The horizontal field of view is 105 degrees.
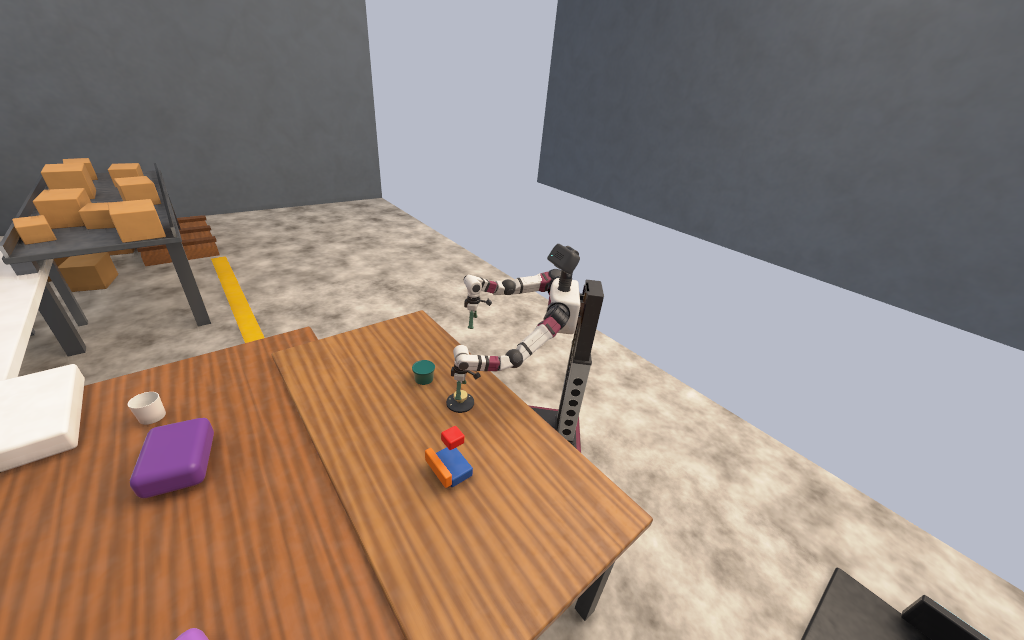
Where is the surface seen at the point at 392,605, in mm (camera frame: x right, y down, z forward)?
(-355, 847, 1171)

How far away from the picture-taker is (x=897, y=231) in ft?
16.555

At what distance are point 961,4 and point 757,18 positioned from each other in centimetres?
209.6

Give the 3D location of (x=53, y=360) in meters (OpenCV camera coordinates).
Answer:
(-3.540, 0.313, 3.046)

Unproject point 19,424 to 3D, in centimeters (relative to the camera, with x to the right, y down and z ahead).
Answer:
(-187.1, 39.7, 149.9)

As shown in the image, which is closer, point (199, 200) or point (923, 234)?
point (923, 234)

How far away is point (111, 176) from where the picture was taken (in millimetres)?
3983

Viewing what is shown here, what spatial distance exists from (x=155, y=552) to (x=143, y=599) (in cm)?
14.5

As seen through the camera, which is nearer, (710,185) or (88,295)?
(88,295)

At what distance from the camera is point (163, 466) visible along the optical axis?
1.391m

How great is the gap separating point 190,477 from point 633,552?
2.095 metres

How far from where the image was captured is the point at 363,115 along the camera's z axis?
6.651 m

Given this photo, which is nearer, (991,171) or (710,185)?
(991,171)

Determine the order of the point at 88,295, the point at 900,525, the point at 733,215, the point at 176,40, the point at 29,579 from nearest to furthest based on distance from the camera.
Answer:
the point at 29,579 < the point at 900,525 < the point at 88,295 < the point at 176,40 < the point at 733,215

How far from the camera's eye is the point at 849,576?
2123mm

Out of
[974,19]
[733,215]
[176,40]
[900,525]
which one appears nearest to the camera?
[900,525]

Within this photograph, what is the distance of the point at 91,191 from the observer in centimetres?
366.9

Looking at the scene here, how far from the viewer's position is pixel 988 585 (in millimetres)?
2181

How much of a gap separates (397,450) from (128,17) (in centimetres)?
645.1

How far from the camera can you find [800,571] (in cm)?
215.8

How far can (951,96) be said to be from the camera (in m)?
4.412

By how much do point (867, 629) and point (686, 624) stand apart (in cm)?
88.6

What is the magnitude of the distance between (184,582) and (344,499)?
47.3 cm
